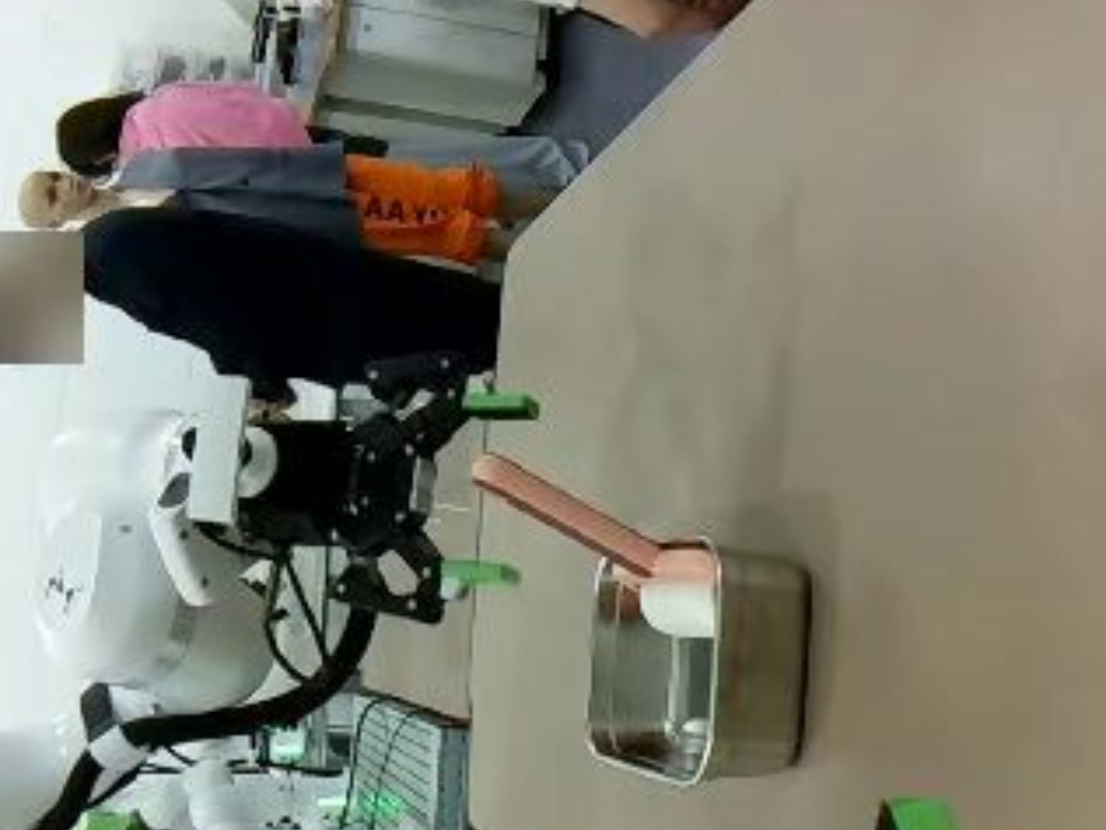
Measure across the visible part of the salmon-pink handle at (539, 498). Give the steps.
True size ≈ 11.1 cm
Opposite edges: (476, 462), (655, 565)
Apparent size = √((655 - 476)² + (565 - 462)²) = 207 px
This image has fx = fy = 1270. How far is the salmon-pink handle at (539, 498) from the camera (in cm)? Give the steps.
Depth = focal length × true size / apparent size = 1270 × 11.1 / 207 = 68.1 cm
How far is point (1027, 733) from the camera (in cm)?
45.8
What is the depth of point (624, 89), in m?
4.088
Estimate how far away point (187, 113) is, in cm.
374.7
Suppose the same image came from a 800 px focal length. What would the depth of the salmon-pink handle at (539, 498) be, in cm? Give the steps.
Depth = focal length × true size / apparent size = 800 × 11.1 / 207 = 42.9 cm
